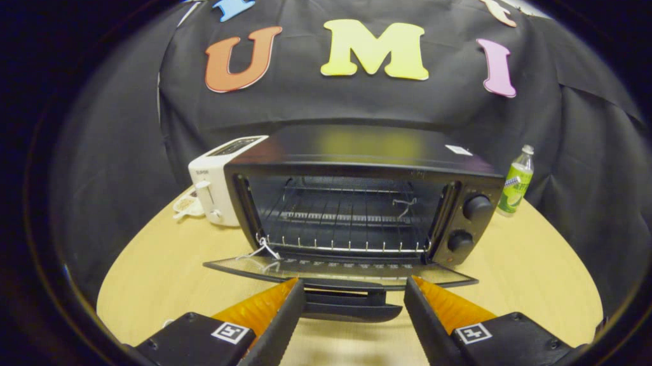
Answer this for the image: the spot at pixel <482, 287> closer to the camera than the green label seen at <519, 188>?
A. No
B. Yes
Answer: B. Yes
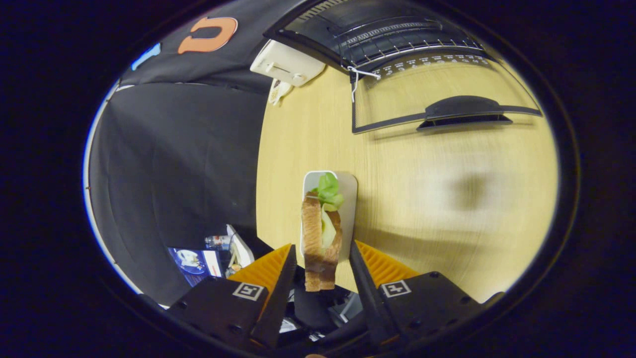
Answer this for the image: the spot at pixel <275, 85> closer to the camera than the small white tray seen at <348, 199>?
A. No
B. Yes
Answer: A. No
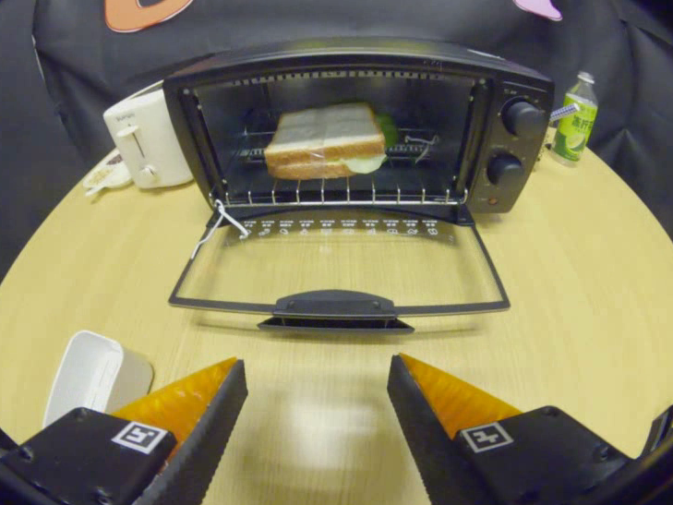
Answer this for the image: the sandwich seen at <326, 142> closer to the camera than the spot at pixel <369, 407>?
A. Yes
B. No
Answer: B. No
